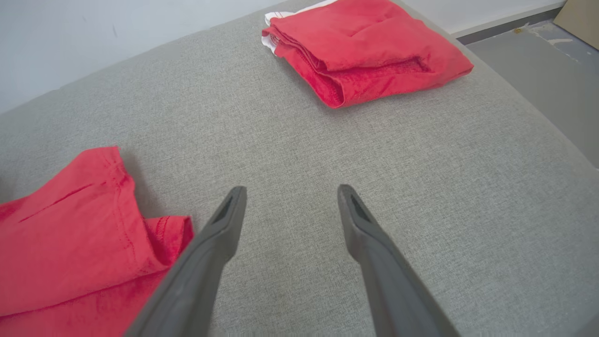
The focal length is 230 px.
closer to viewer point (91, 203) vs point (311, 100) ... Point (91, 203).
the folded garment seen at (370, 52) camera range ... 190 millimeters.
farther object (point (444, 194) | point (302, 14)) ... Point (302, 14).
3D dist point (463, 156) to the folded garment seen at (370, 52) ... 117 millimeters.
farther-by point (259, 84) vs point (442, 245) ... 87 millimeters.
camera-to-point (463, 156) distance ... 189 millimeters.
Distance (point (91, 203), point (302, 14)) ... 276 millimeters.
